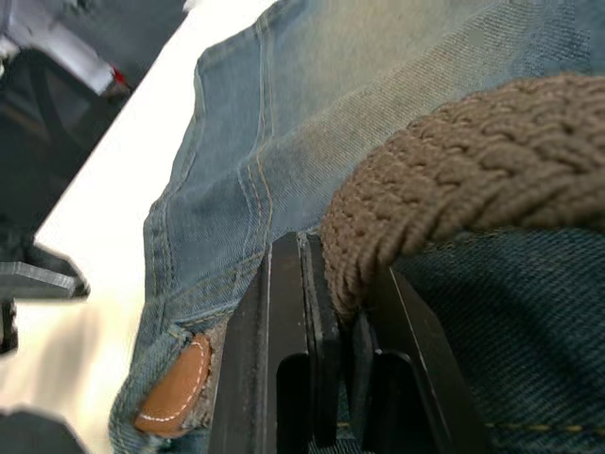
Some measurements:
depth difference (the surface at (163, 263) farther than the surface at (488, 286))	9.9 cm.
depth difference (the surface at (295, 138) farther than the surface at (551, 439))	10.0 cm.
the surface at (371, 305) z-depth	6.5 cm.
Euclidean the surface at (295, 138)–the surface at (371, 305)	12.1 cm.
the surface at (442, 343) z distance from camera	6.3 cm.
sensor-to-surface at (521, 441) distance	7.3 cm.
real distance the surface at (551, 439) to the surface at (521, 441)	0.5 cm.
